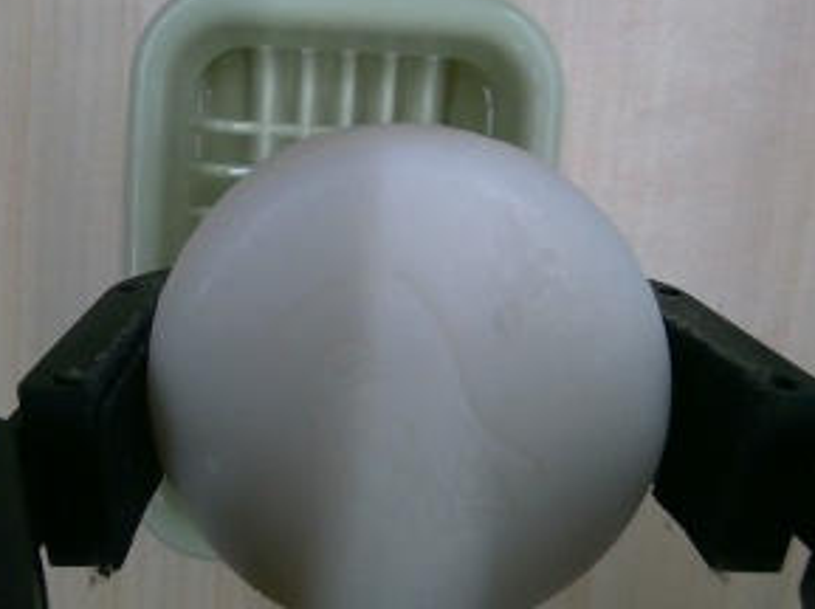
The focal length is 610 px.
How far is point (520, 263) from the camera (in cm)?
6.7
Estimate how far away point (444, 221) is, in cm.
6.7
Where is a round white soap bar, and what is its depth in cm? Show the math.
Pixel: (407, 365)
Endpoints: (150, 367), (666, 367)
Apparent span = 666 - 150 = 516 px
Real span ~ 6.2 cm
Distance from the camera = focal length * real span / apparent span = 610 * 6.2 / 516 = 7.3 cm
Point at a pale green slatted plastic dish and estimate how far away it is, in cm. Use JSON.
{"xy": [274, 63], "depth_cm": 13.1}
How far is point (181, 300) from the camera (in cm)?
7.2
